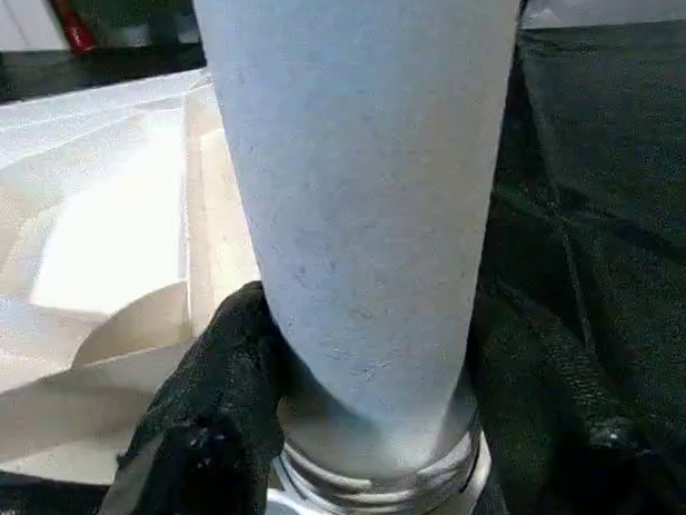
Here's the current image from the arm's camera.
If I'm looking through this camera, how far away is pixel x=381, y=238? Measure in centimetres. A rough figure will do. -> Roughly 6 cm.
Depth reading at pixel x=379, y=165? Measure in centimetres. A rough figure will do. -> Roughly 5 cm.
Where along the depth axis is pixel x=350, y=116, counting from the camera? Measure in centimetres. A rough figure will do. -> Roughly 5 cm.
Is pixel x=376, y=126 less than 2.3 cm from the camera? (yes/no) -> No.
For this image, is pixel x=364, y=79 less than 6.7 cm away from the camera? (yes/no) -> Yes.
What's the distance to pixel x=334, y=136 from the camera position? Measure in centimetres. A rough figure will do. -> Roughly 5 cm.
